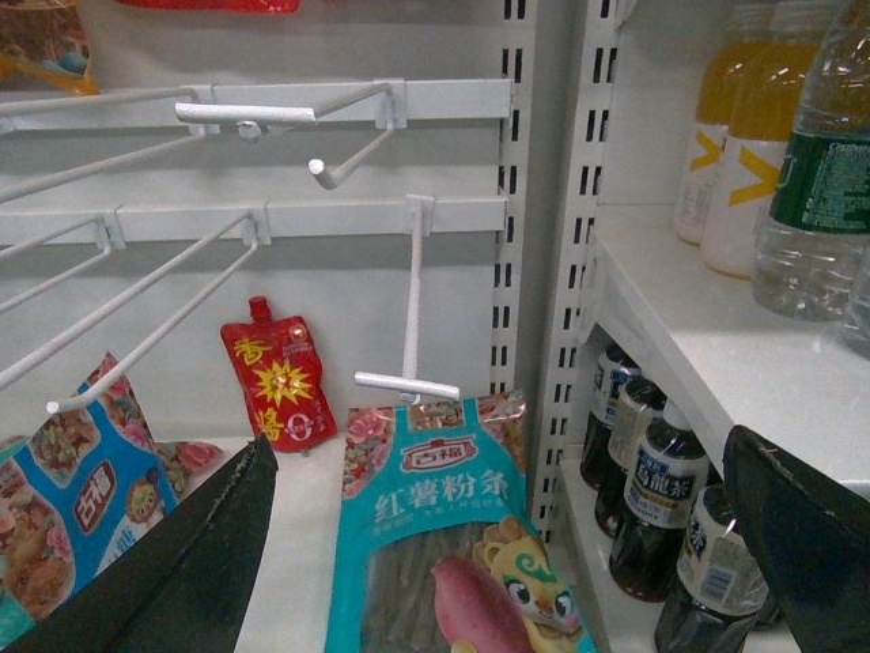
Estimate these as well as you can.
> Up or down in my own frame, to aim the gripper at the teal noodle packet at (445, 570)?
Down
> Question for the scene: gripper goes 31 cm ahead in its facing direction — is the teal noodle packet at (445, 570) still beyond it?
No
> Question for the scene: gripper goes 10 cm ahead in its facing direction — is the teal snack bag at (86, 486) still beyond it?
Yes
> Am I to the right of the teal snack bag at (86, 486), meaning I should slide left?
Yes
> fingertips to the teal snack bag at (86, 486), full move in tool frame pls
Left 22.3 cm, down 17.2 cm, forward 16.3 cm
